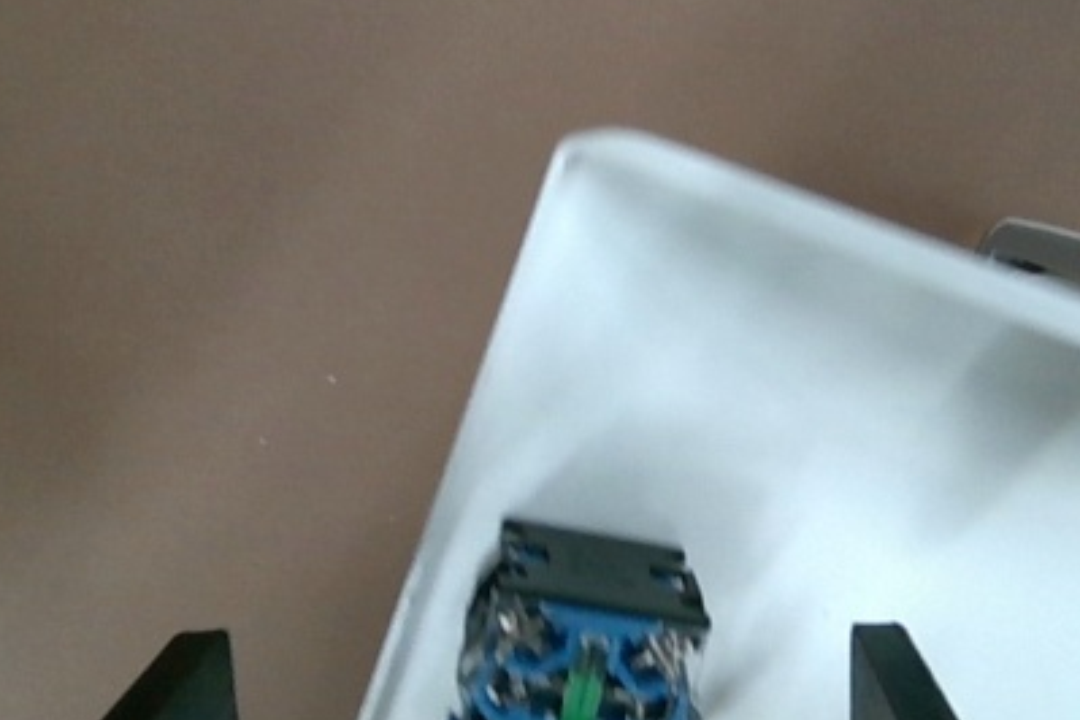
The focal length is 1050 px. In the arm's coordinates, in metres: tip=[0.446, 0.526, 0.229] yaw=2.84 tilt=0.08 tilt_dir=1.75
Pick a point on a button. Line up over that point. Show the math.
Button: pixel (575, 694)
Spot straight below the gripper: (544, 645)
Offset right in the image ≈ 0.004 m
Offset up in the image ≈ -0.004 m
Image right, in the arm's axes = (cos(yaw), sin(yaw)) = (cos(2.84), sin(2.84)) = (-0.955, 0.297)
Image up, in the arm's axes = (-sin(yaw), cos(yaw)) = (-0.297, -0.955)
Move = offset right * image right + offset up * image up = 0.004 * (-0.955, 0.297) + (-0.004) * (-0.297, -0.955) = (-0.003, 0.005) m
Goal = tip + move = (0.446, 0.526) + (-0.003, 0.005) = (0.443, 0.531) m
Distance to move = sqrt((-0.003)^2 + 0.005^2) = 0.006 m
Already lined up (within 0.02 m)? 0.006 < 0.02, so yes
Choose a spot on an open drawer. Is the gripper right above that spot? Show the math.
Open drawer: pixel (956, 502)
Spot straight below the gripper: (544, 645)
Offset right in the image ≈ 0.073 m
Offset up in the image ≈ 0.012 m
Image right, in the arm's axes = (cos(yaw), sin(yaw)) = (cos(2.84), sin(2.84)) = (-0.955, 0.297)
Image up, in the arm's axes = (-sin(yaw), cos(yaw)) = (-0.297, -0.955)
Move = offset right * image right + offset up * image up = 0.073 * (-0.955, 0.297) + 0.012 * (-0.297, -0.955) = (-0.073, 0.010) m
Goal = tip + move = (0.446, 0.526) + (-0.073, 0.010) = (0.373, 0.536) m
Distance to move = sqrt((-0.073)^2 + 0.010^2) = 0.074 m
Lined up (within 0.02 m)? 0.074 >= 0.02, so no
